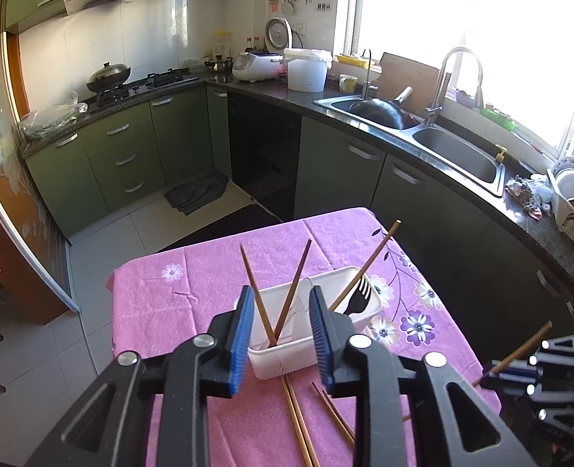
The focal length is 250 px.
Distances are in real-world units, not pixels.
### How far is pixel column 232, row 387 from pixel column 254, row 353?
15 centimeters.

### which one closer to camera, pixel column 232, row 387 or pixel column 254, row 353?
Pixel column 232, row 387.

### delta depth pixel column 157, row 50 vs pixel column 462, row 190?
79 centimeters.

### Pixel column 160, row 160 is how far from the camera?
152 centimeters.

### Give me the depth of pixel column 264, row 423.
27 centimeters.

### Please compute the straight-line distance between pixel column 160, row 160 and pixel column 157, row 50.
95 centimeters.

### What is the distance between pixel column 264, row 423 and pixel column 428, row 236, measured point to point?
75 centimeters.

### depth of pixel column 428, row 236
76 centimeters.

